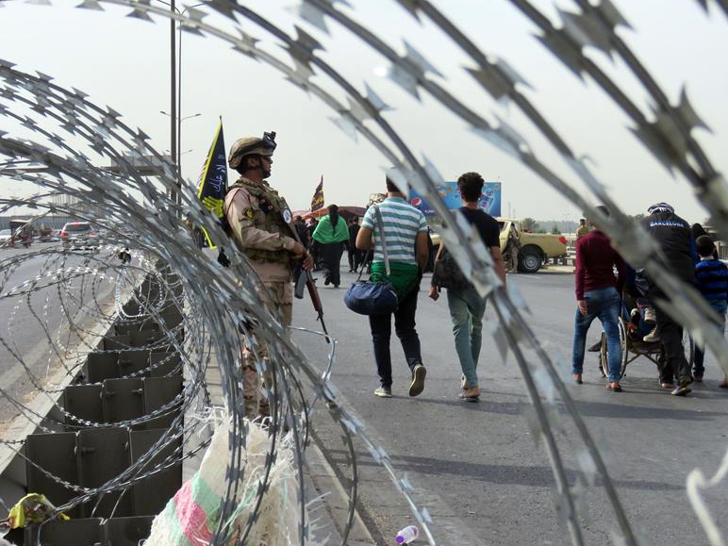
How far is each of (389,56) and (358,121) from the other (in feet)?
0.76

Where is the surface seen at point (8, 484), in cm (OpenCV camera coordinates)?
(-193, 114, 514)

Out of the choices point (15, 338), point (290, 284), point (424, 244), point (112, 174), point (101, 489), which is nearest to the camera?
point (112, 174)

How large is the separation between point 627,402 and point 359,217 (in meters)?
32.4

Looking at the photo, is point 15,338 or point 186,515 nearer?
point 186,515

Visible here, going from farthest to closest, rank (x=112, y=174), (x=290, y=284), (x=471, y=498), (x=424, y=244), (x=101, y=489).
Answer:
(x=424, y=244), (x=290, y=284), (x=471, y=498), (x=101, y=489), (x=112, y=174)

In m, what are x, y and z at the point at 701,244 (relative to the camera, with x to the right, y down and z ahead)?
(3.33, -0.28, 9.21)

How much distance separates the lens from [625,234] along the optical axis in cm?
107

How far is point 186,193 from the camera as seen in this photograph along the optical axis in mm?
3174

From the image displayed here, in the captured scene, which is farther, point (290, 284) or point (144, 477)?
point (290, 284)

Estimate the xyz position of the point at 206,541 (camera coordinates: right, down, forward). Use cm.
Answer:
(-55, 94, 331)

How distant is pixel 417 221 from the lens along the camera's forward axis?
26.4ft

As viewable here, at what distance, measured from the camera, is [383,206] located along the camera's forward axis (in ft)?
26.5

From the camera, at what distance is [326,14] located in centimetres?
132

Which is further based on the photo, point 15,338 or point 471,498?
point 15,338

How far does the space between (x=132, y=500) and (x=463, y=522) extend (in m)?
1.72

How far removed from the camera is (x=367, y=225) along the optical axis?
815cm

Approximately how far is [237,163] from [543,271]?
96.8ft

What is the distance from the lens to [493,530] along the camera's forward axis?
16.1 ft

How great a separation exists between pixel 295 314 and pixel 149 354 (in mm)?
9091

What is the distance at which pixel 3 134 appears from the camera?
2.72m

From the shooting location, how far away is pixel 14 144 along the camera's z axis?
273cm

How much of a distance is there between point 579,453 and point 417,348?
23.3ft
